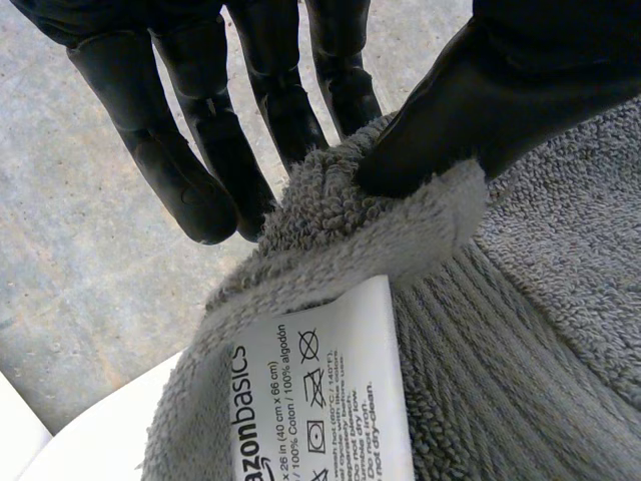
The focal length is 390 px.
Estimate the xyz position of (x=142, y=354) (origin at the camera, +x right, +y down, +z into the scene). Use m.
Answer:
(-0.222, 0.137, 0.486)

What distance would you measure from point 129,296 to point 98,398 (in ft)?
0.431

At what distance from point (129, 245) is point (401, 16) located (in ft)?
1.503

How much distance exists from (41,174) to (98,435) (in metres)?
0.294

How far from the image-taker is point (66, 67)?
1.445 feet

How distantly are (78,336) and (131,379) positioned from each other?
0.268 ft

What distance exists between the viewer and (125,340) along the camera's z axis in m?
0.480

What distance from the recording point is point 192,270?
1.610 feet

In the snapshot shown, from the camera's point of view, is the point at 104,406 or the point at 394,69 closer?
the point at 104,406

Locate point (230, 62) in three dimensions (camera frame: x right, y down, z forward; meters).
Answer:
(-0.111, -0.221, 0.477)

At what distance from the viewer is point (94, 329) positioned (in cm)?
47.1

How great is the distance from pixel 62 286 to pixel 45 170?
0.135m

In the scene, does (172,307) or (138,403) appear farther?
(172,307)

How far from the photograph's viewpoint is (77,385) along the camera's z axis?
18.59 inches

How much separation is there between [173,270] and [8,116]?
0.245 meters

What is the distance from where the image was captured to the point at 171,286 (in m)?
0.487

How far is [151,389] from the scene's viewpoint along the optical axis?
0.441m

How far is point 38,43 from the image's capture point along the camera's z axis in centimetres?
43.2

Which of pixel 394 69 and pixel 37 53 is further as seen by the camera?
pixel 394 69

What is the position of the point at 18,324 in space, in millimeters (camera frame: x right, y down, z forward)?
(-353, 94, 453)

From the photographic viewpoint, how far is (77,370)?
47.1 centimetres
